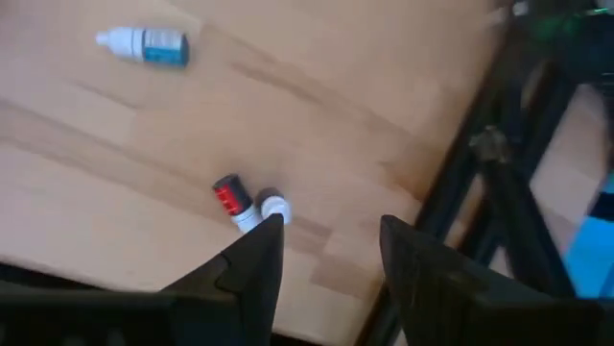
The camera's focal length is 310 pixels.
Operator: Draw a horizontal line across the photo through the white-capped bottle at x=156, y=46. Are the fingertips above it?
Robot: No.
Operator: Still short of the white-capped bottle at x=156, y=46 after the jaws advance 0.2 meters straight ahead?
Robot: No.
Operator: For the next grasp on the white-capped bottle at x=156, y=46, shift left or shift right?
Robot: Left.
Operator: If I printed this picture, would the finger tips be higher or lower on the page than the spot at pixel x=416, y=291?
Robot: Higher.
